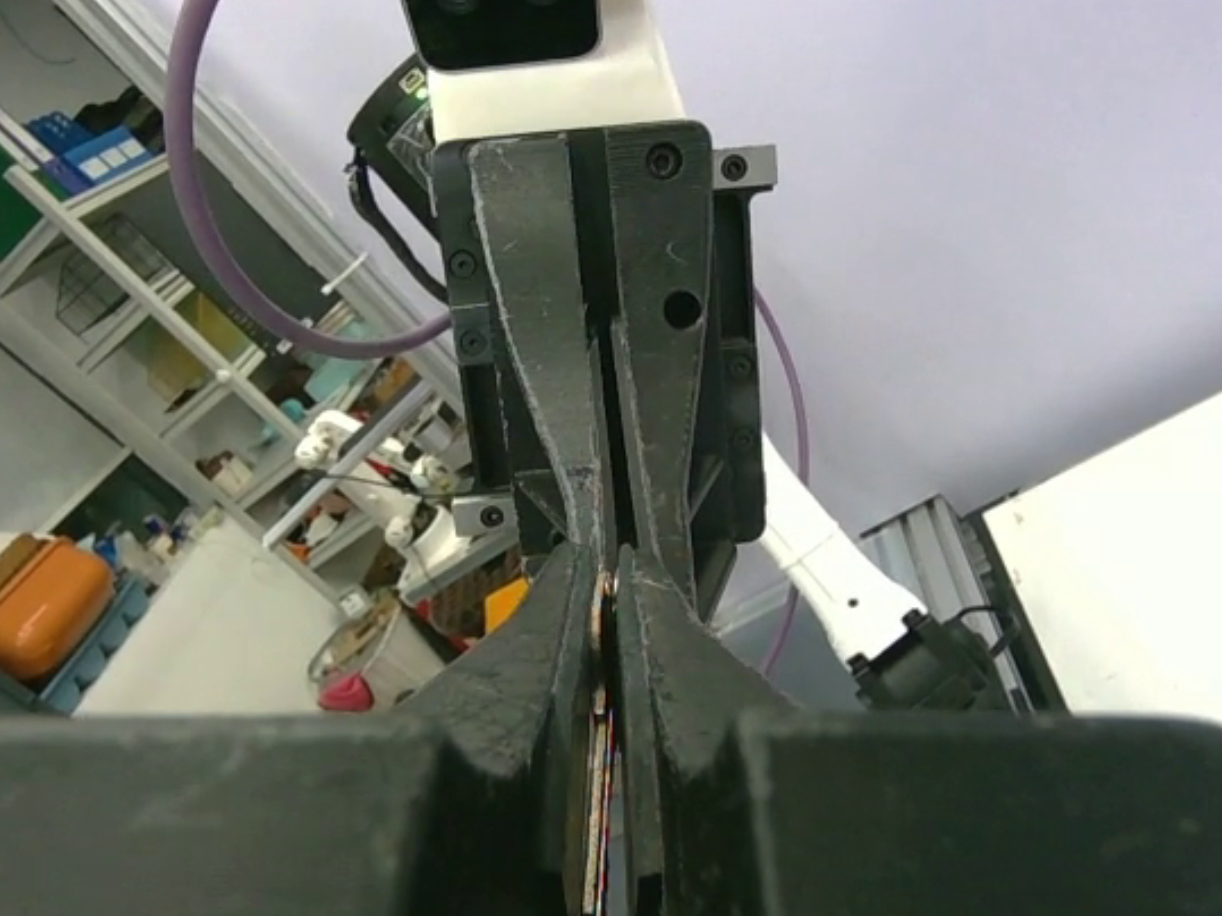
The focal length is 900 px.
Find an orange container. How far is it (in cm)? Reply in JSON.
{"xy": [46, 608], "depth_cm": 222.6}
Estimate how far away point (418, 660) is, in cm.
293.1
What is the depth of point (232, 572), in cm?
286.9
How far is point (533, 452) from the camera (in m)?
0.21
